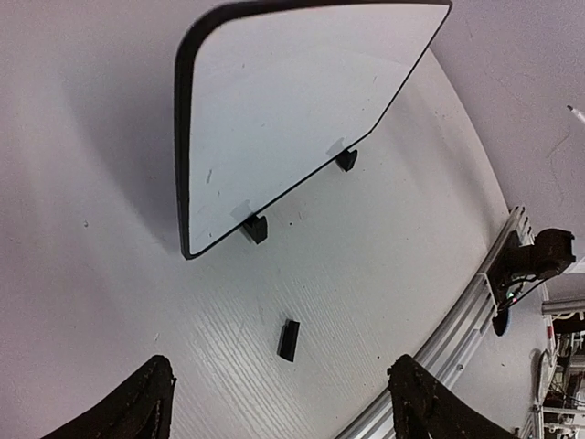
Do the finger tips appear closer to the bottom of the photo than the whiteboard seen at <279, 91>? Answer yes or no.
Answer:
yes
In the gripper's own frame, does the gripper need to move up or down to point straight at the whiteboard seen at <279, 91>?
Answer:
up
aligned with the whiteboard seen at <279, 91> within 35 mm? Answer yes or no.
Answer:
no
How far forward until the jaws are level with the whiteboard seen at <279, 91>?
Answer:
10.0 cm
